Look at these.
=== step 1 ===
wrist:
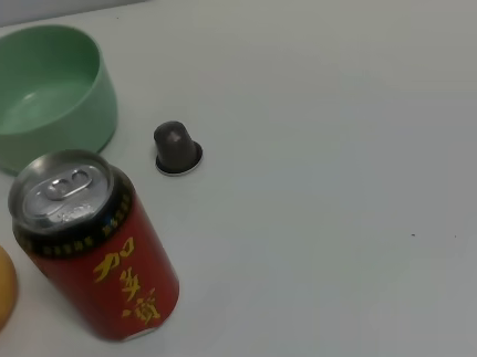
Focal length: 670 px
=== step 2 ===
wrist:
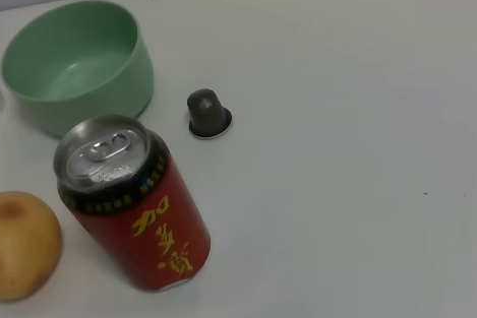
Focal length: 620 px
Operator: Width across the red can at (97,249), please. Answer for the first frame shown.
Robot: 6.1 centimeters
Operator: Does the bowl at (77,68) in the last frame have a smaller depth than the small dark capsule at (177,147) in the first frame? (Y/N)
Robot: N
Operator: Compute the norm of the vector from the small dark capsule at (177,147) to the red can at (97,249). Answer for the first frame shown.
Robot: 16.3 centimeters
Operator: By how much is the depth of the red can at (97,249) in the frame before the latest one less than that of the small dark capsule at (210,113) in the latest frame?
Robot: 14.5 centimeters
